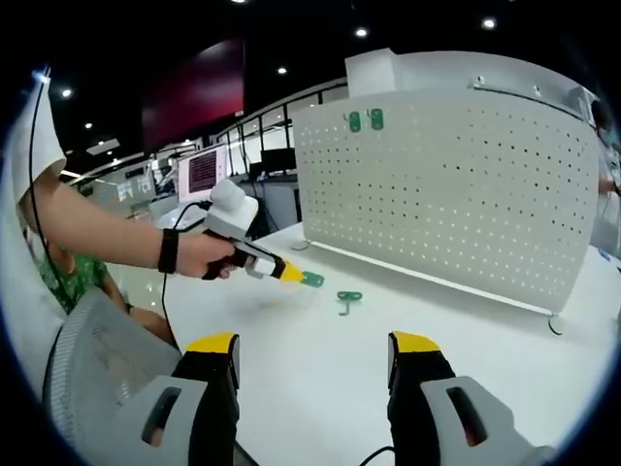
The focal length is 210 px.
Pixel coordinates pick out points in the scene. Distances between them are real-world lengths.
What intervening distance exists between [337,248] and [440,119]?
15.27 inches

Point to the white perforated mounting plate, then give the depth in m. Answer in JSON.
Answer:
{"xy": [456, 184], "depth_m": 0.280}

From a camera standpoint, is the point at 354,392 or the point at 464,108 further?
the point at 464,108

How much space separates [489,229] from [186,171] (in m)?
1.067

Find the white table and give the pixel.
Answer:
(485, 320)

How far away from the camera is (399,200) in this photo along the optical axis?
370 mm

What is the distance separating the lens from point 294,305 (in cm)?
35.5

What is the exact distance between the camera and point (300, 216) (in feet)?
7.857

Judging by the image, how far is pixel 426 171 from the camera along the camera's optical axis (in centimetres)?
31.0

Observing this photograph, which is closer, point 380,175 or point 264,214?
point 380,175

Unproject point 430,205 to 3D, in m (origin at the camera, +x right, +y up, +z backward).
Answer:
(0.213, 0.064, -0.328)

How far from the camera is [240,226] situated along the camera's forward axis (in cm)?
26.7

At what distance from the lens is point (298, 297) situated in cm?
37.5

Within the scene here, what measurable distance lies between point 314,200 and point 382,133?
0.249m

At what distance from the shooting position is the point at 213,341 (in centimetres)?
8.7

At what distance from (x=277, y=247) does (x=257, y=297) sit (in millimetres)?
236

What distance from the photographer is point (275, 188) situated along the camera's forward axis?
2.403 meters

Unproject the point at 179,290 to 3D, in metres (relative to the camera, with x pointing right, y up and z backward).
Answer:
(-0.324, -0.122, -0.407)

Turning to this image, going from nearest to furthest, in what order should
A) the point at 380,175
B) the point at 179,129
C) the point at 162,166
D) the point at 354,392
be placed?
the point at 354,392 < the point at 380,175 < the point at 179,129 < the point at 162,166
